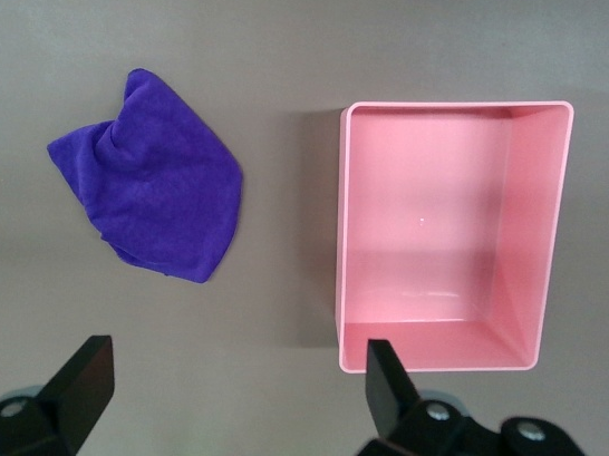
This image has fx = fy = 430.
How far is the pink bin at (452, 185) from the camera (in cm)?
53.5
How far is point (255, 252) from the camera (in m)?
0.590
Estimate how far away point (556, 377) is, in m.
0.635
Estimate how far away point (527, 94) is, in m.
0.544
